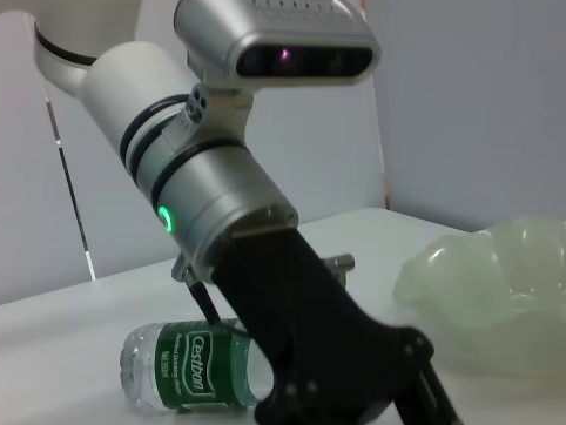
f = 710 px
Check which of the spot at pixel column 160, row 83 and the spot at pixel column 362, row 1 is farther from the camera.
spot at pixel column 362, row 1
Estimate how far the spot at pixel column 21, row 78 lies from the spot at pixel column 362, row 1 in the physical scene. I need it in centimeters. Digits only.
42.4
how much deeper in the frame is the spot at pixel column 354, row 230 than the spot at pixel column 34, row 332
I need it in centimeters. Digits only.
16.9
How far does the spot at pixel column 328, row 146 lie from the point of view of this shot (centimeters)? Digits only.
94.2
